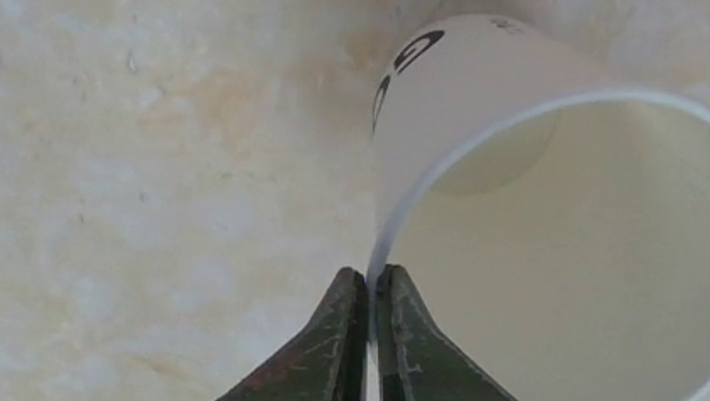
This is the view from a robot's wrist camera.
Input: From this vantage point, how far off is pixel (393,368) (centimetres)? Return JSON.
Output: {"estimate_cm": 9.6}
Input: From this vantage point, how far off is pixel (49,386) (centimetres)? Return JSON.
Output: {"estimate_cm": 28.4}
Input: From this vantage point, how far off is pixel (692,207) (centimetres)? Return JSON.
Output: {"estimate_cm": 16.9}
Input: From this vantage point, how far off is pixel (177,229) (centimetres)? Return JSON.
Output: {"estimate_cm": 25.7}
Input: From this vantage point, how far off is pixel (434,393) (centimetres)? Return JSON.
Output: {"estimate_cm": 8.5}
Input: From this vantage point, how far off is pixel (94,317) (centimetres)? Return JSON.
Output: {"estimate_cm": 27.1}
